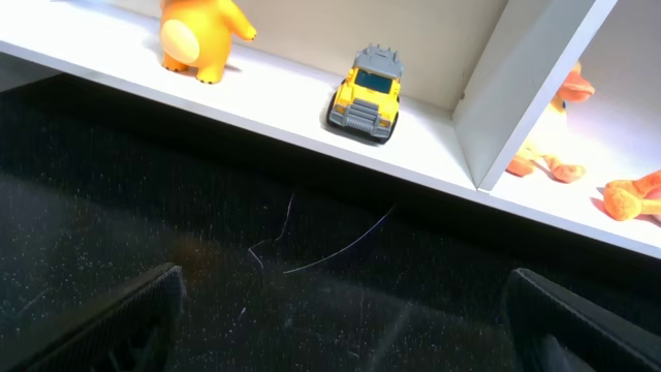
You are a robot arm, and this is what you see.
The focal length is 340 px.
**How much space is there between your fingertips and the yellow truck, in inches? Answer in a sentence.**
From the end effector fingertips to the yellow truck it is 9.2 inches.

